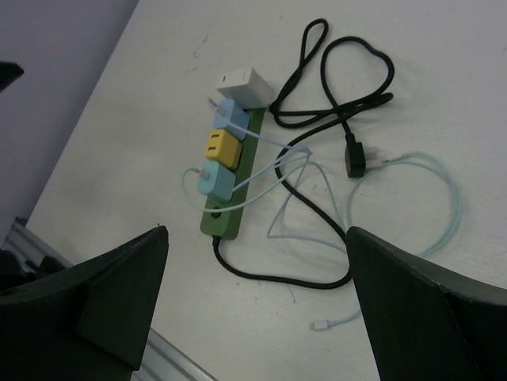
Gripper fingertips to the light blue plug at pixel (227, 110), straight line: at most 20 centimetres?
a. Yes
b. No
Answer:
b
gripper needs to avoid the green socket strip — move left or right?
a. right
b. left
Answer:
a
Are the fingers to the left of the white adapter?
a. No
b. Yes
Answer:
a
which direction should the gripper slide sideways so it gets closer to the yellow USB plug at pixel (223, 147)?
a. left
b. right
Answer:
a
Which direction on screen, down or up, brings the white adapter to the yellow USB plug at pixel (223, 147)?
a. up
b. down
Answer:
b
